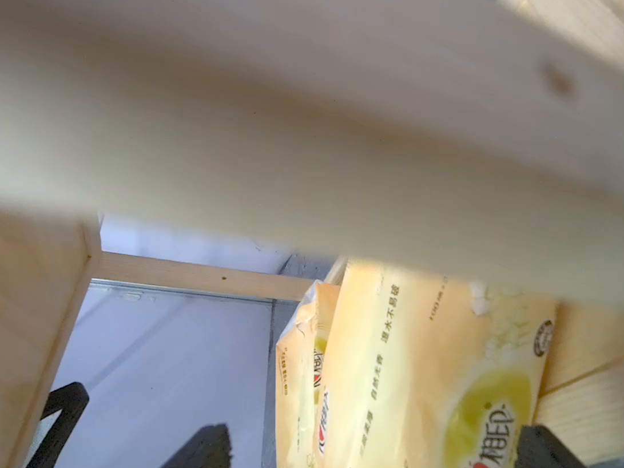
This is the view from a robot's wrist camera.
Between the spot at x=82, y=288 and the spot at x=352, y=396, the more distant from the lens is the spot at x=82, y=288.
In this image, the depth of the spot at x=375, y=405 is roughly 16 centimetres.
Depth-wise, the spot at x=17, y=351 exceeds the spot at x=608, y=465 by 12 centimetres.
